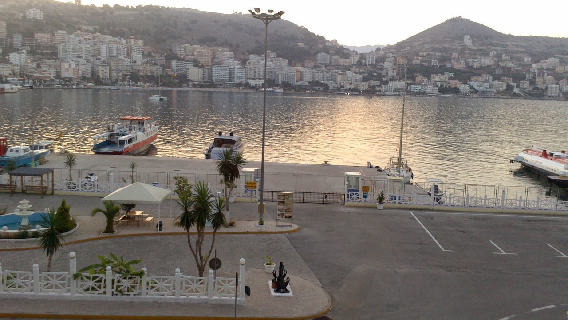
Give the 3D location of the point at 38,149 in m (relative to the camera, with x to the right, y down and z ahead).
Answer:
(-17.43, -0.77, 35.16)

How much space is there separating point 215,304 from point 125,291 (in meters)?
2.25

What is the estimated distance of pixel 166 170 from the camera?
104 feet

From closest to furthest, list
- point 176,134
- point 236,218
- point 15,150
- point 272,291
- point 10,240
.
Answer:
point 272,291, point 10,240, point 236,218, point 15,150, point 176,134

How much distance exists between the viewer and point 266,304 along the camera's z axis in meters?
12.4

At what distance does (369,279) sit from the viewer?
14.5 m

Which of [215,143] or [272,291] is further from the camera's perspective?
[215,143]

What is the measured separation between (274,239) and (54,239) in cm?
783

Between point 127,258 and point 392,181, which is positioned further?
point 392,181

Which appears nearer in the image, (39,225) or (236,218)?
(39,225)

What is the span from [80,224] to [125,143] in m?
28.2

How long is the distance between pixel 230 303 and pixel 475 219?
13.6 metres

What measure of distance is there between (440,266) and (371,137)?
61565 millimetres

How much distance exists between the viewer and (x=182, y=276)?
1248cm

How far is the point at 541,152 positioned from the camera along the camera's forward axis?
5269 centimetres

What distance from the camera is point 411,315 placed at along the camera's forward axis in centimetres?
1216

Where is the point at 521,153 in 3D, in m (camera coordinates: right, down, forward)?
(25.82, -0.75, 53.72)

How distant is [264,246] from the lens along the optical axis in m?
17.2

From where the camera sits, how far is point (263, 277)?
1424 centimetres

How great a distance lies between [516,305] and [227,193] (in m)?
14.2

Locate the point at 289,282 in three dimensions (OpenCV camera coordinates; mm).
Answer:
(142, 3380, 13719)

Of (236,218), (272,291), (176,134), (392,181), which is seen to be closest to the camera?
(272,291)

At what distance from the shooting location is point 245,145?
2397 inches
